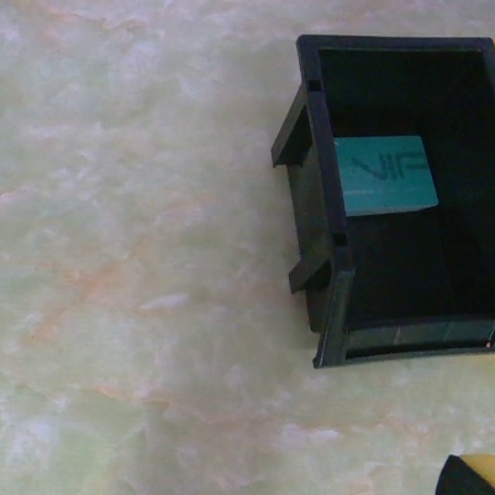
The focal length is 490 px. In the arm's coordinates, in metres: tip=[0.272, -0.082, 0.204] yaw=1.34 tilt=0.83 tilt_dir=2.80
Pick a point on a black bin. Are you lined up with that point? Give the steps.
Black bin: pixel (398, 199)
Going straight down, the gripper lands at: (167, 451)
Offset right in the image ≈ 0.149 m
Offset up in the image ≈ 0.163 m
Image right, in the arm's axes = (cos(yaw), sin(yaw)) = (cos(1.34), sin(1.34)) = (0.229, 0.973)
Image up, in the arm's axes = (-sin(yaw), cos(yaw)) = (-0.973, 0.229)
Move = offset right × image right + offset up × image up = 0.149 × (0.229, 0.973) + 0.163 × (-0.973, 0.229) = (-0.124, 0.182) m
Goal = tip + move = (0.272, -0.082) + (-0.124, 0.182) = (0.148, 0.100) m
Length of the move = √((-0.124)² + 0.182²) = 0.220 m
Lined up (within 0.02 m)? 0.220 ≥ 0.02, so no
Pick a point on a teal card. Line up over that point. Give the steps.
Teal card: pixel (385, 173)
Going straight down, the gripper lands at: (167, 451)
Offset right in the image ≈ 0.141 m
Offset up in the image ≈ 0.182 m
Image right, in the arm's axes = (cos(yaw), sin(yaw)) = (cos(1.34), sin(1.34)) = (0.229, 0.973)
Image up, in the arm's axes = (-sin(yaw), cos(yaw)) = (-0.973, 0.229)
Move = offset right × image right + offset up × image up = 0.141 × (0.229, 0.973) + 0.182 × (-0.973, 0.229) = (-0.145, 0.179) m
Goal = tip + move = (0.272, -0.082) + (-0.145, 0.179) = (0.127, 0.097) m
Length of the move = √((-0.145)² + 0.179²) = 0.230 m
Lined up to begin with (within 0.02 m)? 0.230 ≥ 0.02, so no
